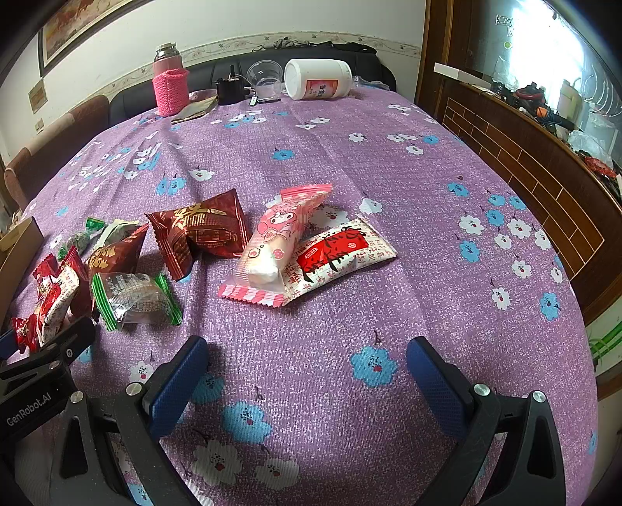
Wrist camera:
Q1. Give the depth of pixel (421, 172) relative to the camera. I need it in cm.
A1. 21.0 centimeters

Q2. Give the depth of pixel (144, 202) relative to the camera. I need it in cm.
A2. 19.1 centimeters

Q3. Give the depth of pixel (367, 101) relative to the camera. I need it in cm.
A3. 36.0 centimeters

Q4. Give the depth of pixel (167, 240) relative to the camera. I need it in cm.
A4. 13.5 centimeters

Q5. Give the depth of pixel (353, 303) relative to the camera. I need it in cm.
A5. 12.8 centimeters

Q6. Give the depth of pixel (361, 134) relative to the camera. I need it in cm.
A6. 25.5 centimeters

